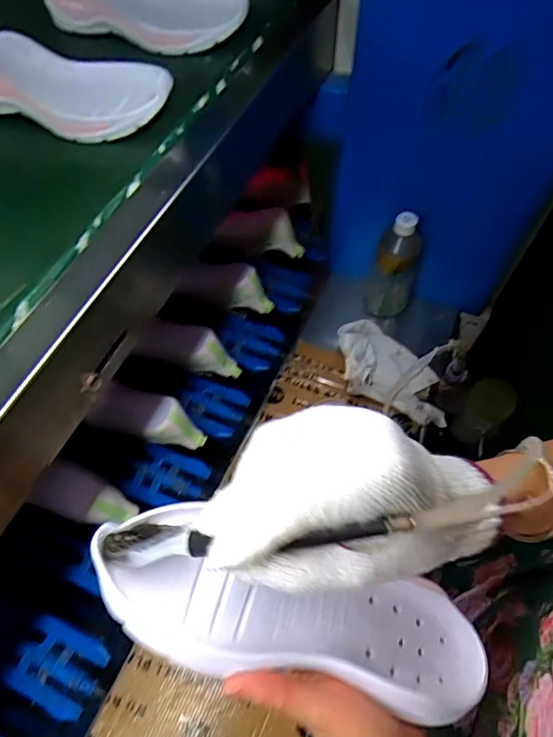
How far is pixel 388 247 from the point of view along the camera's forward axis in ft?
2.260

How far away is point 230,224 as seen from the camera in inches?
34.84

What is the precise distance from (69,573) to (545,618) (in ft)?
1.977

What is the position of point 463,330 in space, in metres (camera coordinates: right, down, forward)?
(0.326, -0.062, 0.813)

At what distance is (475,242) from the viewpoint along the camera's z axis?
0.767 meters

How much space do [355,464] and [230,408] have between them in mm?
572

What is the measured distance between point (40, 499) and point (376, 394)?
50.4 centimetres

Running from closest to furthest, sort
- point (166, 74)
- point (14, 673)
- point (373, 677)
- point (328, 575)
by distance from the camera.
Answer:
point (328, 575) < point (373, 677) < point (166, 74) < point (14, 673)

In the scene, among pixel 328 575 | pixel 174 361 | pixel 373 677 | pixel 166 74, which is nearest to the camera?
pixel 328 575

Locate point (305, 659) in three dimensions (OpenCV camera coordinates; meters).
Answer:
(0.016, 0.156, 0.233)

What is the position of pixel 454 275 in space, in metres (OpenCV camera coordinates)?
(0.306, -0.156, 0.812)

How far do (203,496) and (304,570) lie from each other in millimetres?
520

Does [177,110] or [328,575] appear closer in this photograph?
[328,575]

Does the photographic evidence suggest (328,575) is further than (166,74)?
No

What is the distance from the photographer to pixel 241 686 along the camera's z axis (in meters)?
0.220

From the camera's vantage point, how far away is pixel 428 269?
79.5cm

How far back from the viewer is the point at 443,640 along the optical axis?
284 millimetres

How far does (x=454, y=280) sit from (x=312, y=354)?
0.932 feet

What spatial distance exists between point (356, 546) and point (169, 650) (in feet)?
0.370

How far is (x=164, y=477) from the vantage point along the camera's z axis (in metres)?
0.691

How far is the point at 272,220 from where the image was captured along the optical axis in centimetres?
86.0

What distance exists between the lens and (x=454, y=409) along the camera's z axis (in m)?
0.737

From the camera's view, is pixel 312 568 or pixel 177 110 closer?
pixel 312 568
